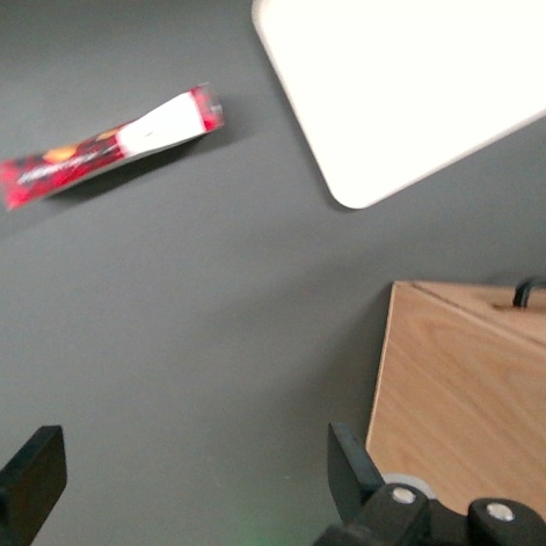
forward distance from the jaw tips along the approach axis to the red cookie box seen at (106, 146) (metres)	0.262
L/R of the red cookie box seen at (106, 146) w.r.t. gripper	left
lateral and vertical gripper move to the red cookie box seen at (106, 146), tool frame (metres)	left by 0.093 / up by 0.133
